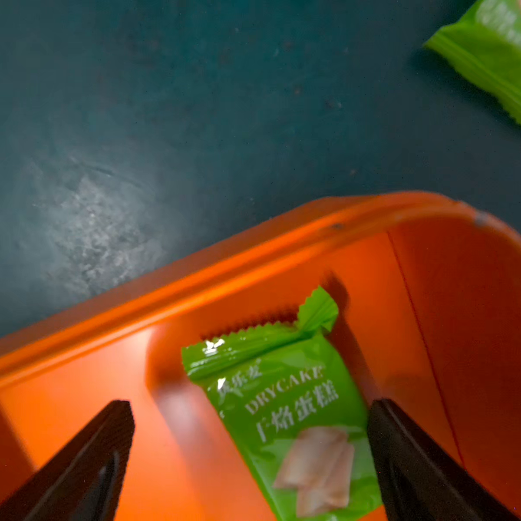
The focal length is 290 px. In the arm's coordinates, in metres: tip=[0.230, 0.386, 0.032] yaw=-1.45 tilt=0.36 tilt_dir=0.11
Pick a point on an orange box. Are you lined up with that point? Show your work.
Orange box: pixel (404, 265)
Where the gripper would land: (238, 419)
Offset right in the picture ≈ 0.060 m
Offset up in the picture ≈ 0.048 m
Picture right, in the arm's axes = (cos(yaw), sin(yaw)) = (cos(-1.45), sin(-1.45)) = (0.121, -0.993)
Picture up, in the arm's axes = (-sin(yaw), cos(yaw)) = (0.993, 0.121)
Move = offset right × picture right + offset up × picture up = 0.060 × (0.121, -0.993) + 0.048 × (0.993, 0.121) = (0.055, -0.054) m
Target = tip + move = (0.230, 0.386) + (0.055, -0.054) = (0.285, 0.332) m
Distance to move = √(0.055² + (-0.054)²) = 0.077 m
Lined up (within 0.02 m)? 0.077 ≥ 0.02, so no
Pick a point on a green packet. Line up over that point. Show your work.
Green packet: pixel (271, 373)
Where the gripper would land: (238, 419)
Offset right in the picture ≈ 0.011 m
Offset up in the picture ≈ 0.016 m
Picture right, in the arm's axes = (cos(yaw), sin(yaw)) = (cos(-1.45), sin(-1.45)) = (0.121, -0.993)
Picture up, in the arm's axes = (-sin(yaw), cos(yaw)) = (0.993, 0.121)
Move = offset right × picture right + offset up × picture up = 0.011 × (0.121, -0.993) + 0.016 × (0.993, 0.121) = (0.017, -0.009) m
Target = tip + move = (0.230, 0.386) + (0.017, -0.009) = (0.247, 0.377) m
Distance to move = √(0.017² + (-0.009)²) = 0.019 m
Already lined up (within 0.02 m)? 0.019 < 0.02, so yes
